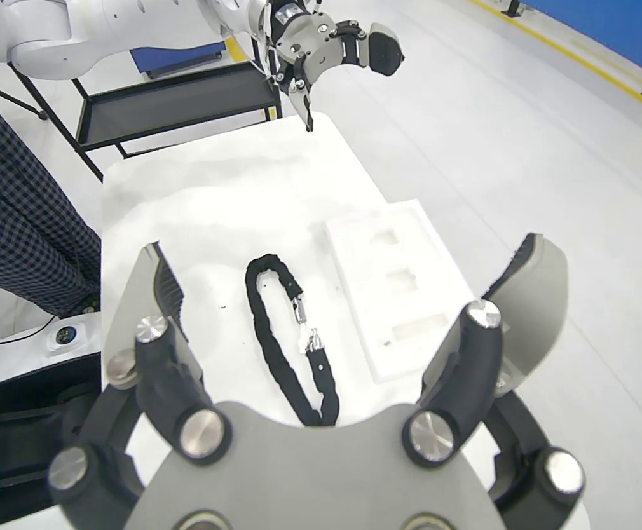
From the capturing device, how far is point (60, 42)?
1.234ft

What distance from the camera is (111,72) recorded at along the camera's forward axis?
1875mm

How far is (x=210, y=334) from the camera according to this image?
538mm

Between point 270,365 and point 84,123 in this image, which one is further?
point 84,123

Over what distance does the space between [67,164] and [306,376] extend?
1852mm

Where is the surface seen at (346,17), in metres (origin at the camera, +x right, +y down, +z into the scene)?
(0.200, -2.138, 2.347)

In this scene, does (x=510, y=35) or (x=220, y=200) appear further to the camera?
(x=510, y=35)

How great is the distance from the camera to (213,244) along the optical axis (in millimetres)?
620

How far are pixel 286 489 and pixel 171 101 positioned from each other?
1387 mm

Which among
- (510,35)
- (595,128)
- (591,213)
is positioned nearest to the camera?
(591,213)

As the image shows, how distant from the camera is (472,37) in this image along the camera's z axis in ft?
7.443

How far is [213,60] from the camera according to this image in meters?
1.896

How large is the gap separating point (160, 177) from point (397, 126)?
1.446 meters

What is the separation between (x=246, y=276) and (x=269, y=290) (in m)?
0.049

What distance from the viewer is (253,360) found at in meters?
0.520

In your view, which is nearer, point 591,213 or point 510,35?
point 591,213

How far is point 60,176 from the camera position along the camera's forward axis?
1.518 metres

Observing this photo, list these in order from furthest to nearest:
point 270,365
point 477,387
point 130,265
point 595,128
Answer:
point 595,128 → point 130,265 → point 270,365 → point 477,387

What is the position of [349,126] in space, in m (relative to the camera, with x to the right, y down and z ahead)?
(0.153, -0.822, 1.727)

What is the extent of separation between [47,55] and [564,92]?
275.0 centimetres

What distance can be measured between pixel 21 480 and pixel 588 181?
94.39 inches

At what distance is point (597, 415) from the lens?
0.995m

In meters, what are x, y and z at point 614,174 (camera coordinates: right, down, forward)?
(1.635, -0.486, 1.514)
